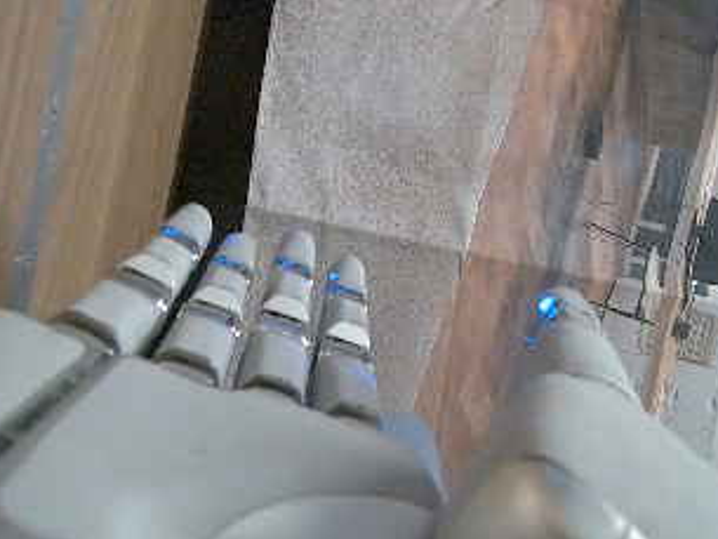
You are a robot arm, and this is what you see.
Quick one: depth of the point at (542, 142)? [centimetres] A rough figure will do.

47

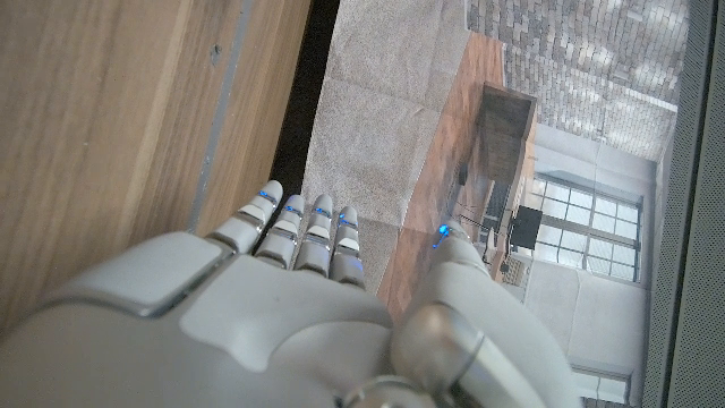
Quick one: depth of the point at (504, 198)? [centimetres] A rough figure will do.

50

